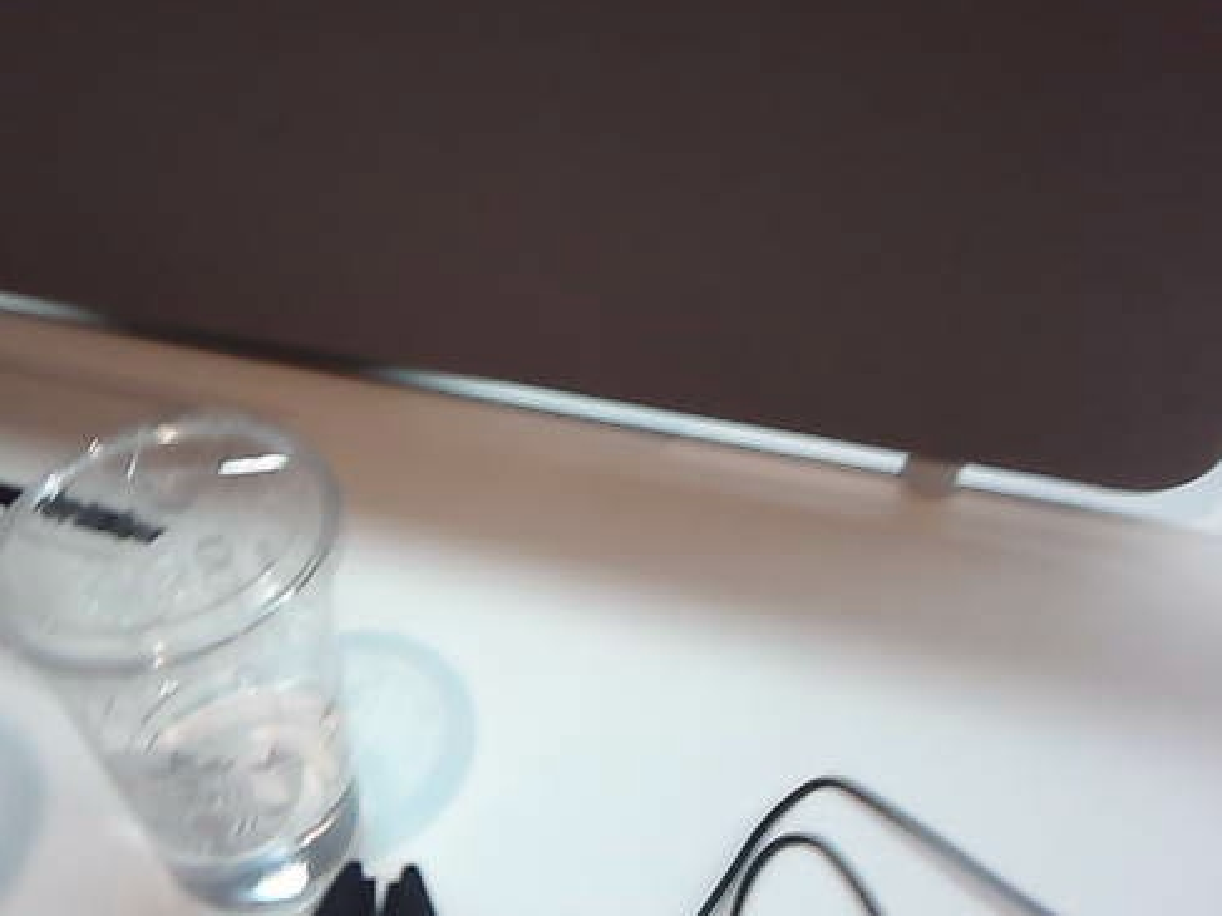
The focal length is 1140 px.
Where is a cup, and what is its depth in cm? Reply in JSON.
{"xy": [159, 575], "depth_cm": 29.1}
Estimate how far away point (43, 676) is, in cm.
27.5
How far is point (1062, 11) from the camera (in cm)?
33.4
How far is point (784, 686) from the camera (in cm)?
42.6
